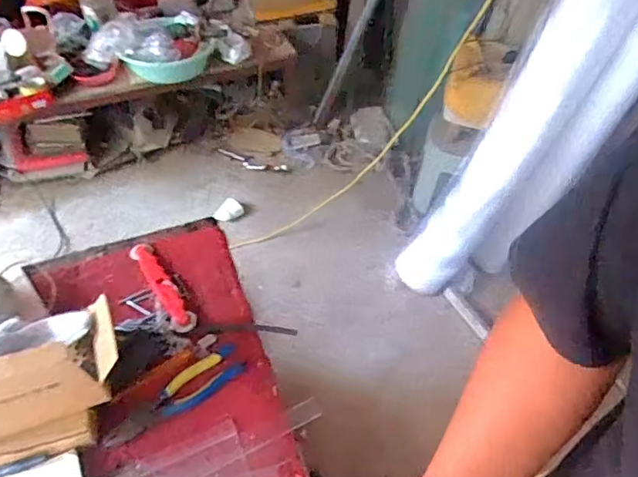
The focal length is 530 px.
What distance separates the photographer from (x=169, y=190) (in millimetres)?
2284

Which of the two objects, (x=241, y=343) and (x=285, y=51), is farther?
(x=285, y=51)

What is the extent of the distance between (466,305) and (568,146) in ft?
2.00

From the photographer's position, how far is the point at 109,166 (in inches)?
91.64

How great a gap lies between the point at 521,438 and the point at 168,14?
7.463 ft

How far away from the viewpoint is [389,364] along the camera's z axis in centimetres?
167.0

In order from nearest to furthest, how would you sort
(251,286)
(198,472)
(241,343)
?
1. (198,472)
2. (241,343)
3. (251,286)

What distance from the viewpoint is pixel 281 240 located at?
1.99 metres

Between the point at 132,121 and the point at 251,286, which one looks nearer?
the point at 251,286

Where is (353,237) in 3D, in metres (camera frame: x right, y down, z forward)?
(0.131, -0.003, 2.004)

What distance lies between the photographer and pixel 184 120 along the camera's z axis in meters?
2.32

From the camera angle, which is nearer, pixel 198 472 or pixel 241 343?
pixel 198 472

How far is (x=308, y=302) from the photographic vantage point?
182.9 cm

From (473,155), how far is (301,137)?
882 mm

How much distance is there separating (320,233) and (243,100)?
35.66 inches

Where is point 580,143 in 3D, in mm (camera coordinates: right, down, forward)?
(756, -274, 1539)

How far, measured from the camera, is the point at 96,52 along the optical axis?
194.1 cm

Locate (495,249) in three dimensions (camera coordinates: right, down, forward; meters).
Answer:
(0.601, 0.037, 1.810)

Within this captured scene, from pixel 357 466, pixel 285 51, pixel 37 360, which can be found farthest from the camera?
pixel 285 51

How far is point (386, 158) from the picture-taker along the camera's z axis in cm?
213.5

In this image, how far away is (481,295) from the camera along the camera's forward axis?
6.052 ft

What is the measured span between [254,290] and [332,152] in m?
0.80

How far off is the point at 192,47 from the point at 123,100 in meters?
0.38
